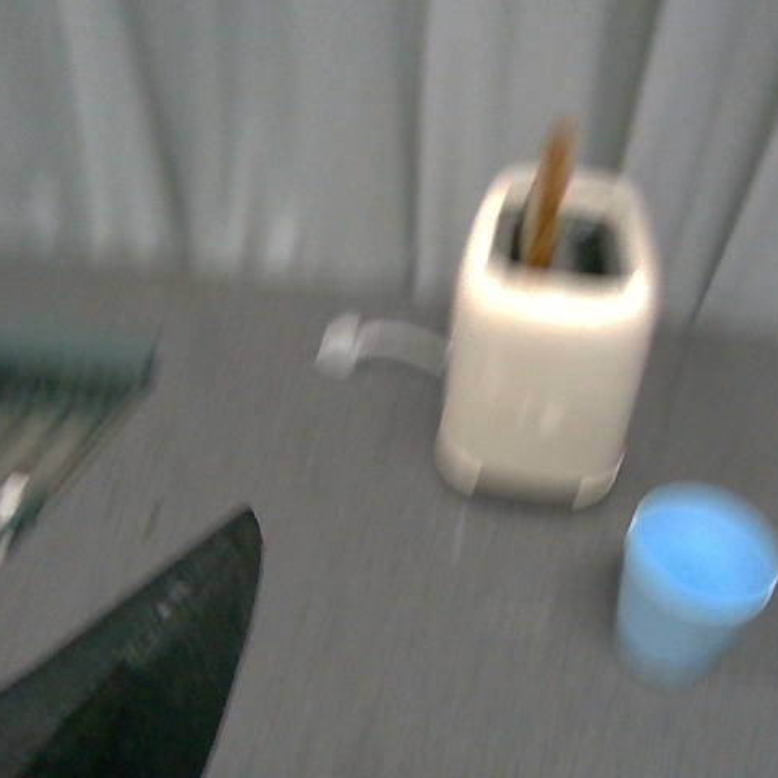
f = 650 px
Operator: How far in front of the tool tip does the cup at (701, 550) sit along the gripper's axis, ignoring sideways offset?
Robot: The cup at (701, 550) is 21.1 cm ahead.
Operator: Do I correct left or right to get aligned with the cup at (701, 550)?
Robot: Right for the cup at (701, 550).
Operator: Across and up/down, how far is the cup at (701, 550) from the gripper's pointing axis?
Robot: Move the gripper 13.4 cm to the right and 20.6 cm down.
